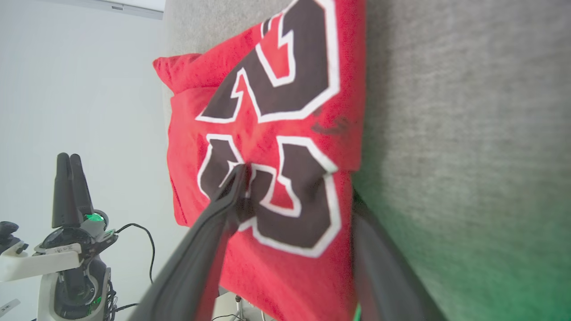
**Question:** Quick one: depth of point (309, 146), in centimetres?
**Answer:** roughly 7.3 cm

**Question:** please estimate depth for point (399, 93)
[centimetres]
**Answer:** roughly 6.3 cm

**Question:** what is distance between point (309, 146) and point (341, 110)
[centimetres]
**Answer:** roughly 1.6 cm

